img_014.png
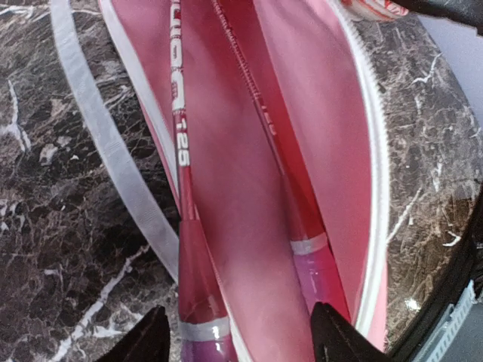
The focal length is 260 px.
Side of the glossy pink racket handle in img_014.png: right.
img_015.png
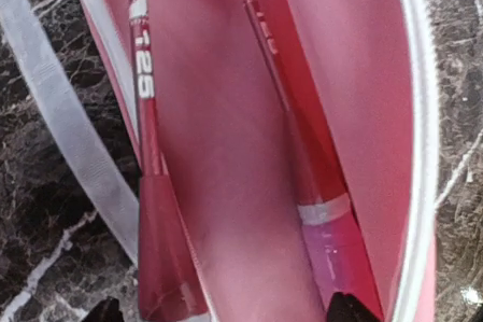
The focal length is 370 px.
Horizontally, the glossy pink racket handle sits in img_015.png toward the right.
